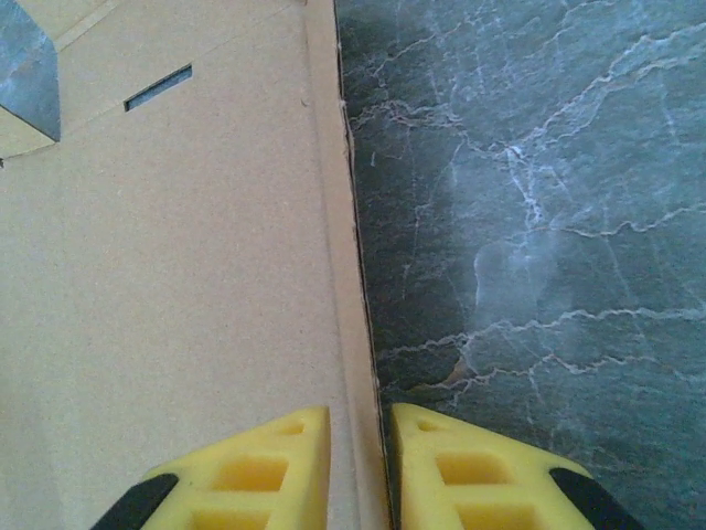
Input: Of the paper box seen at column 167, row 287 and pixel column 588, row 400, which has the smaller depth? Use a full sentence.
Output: Of the paper box seen at column 167, row 287 and pixel column 588, row 400, the lower depth value goes to pixel column 588, row 400.
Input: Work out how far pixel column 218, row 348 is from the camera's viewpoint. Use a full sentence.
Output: In camera coordinates, pixel column 218, row 348 has a depth of 13.8 cm.
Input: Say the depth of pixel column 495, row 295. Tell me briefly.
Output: Pixel column 495, row 295 sits 9.7 cm from the camera.
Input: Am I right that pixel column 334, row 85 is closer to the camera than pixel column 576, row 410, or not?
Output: nope
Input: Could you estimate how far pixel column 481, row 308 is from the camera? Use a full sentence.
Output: The estimated depth of pixel column 481, row 308 from the camera is 9.9 cm.
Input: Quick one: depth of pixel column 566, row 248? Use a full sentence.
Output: The distance from the camera to pixel column 566, row 248 is 9.0 cm.
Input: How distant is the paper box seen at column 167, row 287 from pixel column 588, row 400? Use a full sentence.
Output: As the crow flies, pixel column 588, row 400 to the paper box seen at column 167, row 287 is 13.3 cm.
